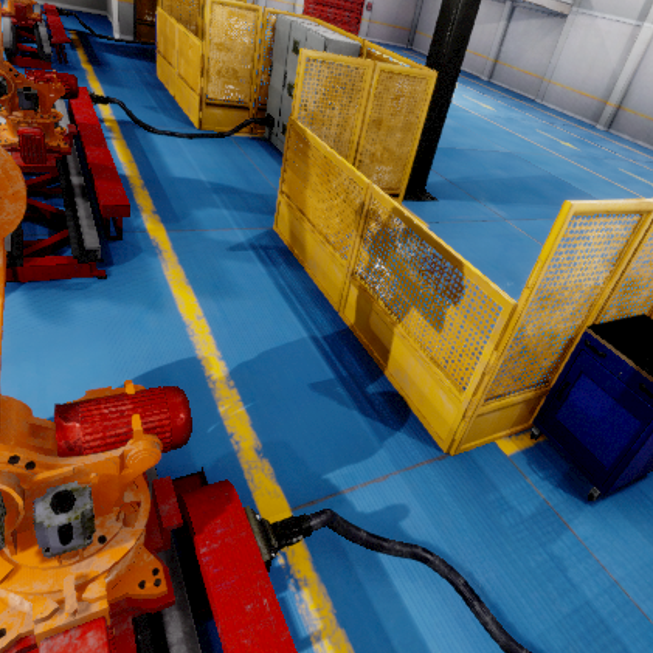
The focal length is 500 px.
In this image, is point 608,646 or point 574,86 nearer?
point 608,646

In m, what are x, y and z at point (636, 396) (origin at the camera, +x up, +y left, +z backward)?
(-0.50, -2.24, -3.41)

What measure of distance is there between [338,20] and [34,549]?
3245 centimetres

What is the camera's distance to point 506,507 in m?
3.74

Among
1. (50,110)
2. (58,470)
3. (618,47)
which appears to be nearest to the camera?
(58,470)

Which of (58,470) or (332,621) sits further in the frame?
(332,621)

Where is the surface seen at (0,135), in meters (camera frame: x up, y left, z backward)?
(2.36, 3.94, -6.34)

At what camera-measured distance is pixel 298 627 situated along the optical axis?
114 inches

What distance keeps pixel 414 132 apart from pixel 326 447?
15.8 feet

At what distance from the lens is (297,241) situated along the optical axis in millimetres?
6191

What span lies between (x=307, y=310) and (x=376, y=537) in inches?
106

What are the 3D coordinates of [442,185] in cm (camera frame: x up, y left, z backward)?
(286, -237, -967)

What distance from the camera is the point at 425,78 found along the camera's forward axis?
258 inches

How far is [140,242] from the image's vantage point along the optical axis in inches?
231

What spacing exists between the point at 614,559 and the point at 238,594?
2.79m

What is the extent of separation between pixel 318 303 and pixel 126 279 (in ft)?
6.48

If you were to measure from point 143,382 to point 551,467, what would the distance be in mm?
3456

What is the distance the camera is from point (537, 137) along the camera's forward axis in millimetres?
15726

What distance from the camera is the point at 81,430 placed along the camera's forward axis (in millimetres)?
2235

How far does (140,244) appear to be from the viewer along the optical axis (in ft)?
19.1

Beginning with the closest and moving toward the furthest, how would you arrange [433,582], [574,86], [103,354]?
[433,582], [103,354], [574,86]

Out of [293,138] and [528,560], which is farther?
[293,138]

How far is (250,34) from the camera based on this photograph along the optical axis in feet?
28.9
